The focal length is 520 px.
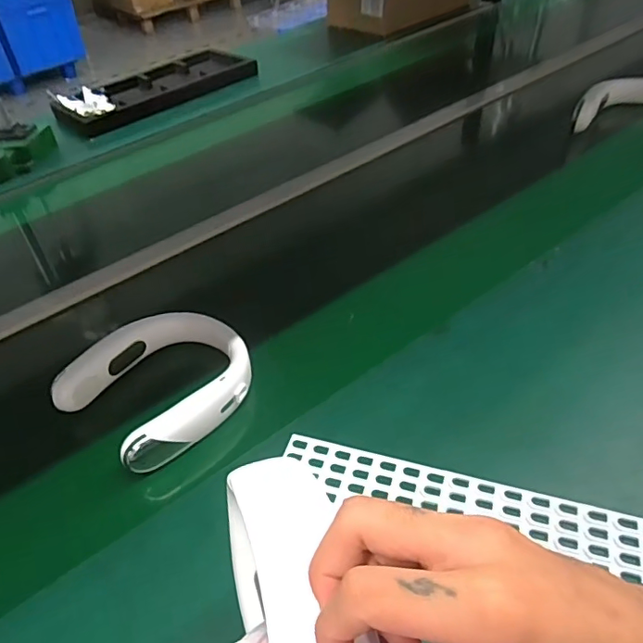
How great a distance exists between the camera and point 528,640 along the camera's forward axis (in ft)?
0.474

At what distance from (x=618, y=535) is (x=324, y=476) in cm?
25.6

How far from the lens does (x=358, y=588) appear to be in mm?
159

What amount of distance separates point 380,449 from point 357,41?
1477mm

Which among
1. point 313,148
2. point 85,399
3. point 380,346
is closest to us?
point 85,399

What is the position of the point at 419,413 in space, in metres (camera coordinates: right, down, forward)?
(0.105, 0.108, 0.580)

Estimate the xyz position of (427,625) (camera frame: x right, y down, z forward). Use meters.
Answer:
(0.032, 0.093, 0.148)

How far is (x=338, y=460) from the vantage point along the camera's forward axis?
0.510m

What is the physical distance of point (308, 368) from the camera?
2.103ft

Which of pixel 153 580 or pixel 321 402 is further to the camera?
pixel 321 402

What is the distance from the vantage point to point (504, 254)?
0.771m

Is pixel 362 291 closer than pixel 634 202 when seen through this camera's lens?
Yes

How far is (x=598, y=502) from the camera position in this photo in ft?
1.618

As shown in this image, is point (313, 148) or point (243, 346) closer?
point (243, 346)

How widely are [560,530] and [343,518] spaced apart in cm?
35.0

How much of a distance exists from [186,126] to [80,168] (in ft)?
1.031

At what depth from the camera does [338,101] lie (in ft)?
5.503

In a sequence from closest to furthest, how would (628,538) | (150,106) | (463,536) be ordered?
(463,536), (628,538), (150,106)

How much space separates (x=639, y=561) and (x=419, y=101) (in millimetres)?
1644

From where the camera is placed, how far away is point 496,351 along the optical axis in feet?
2.145

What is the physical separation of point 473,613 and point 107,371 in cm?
53.6

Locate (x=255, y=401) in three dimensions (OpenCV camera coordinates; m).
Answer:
(-0.083, 0.102, 0.616)

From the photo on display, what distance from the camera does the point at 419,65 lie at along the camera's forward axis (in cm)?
176.4
